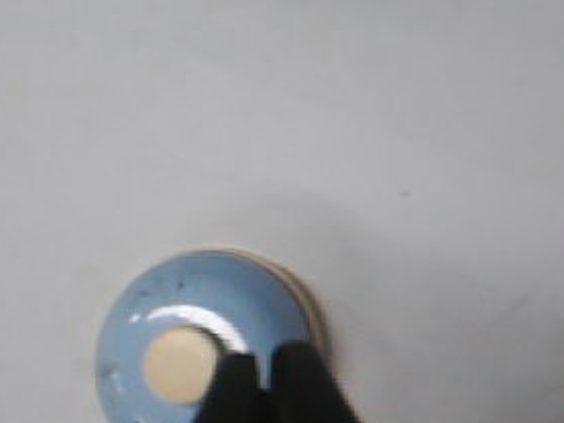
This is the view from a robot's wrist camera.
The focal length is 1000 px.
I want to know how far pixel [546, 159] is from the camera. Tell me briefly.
The picture puts pixel [546, 159] at a depth of 0.286 m.
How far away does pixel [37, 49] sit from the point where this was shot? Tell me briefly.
Pixel [37, 49] is at a depth of 0.306 m.
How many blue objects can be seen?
There is one blue object.
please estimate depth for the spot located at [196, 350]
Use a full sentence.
The spot located at [196, 350] appears at a camera distance of 0.249 m.
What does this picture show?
A shiny, round blue object with a pale beige knob sits on a plain white surface, with dark gripper tips at the bottom edge.
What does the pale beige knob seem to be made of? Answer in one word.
Wood
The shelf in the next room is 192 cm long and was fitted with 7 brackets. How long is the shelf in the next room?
192 cm long
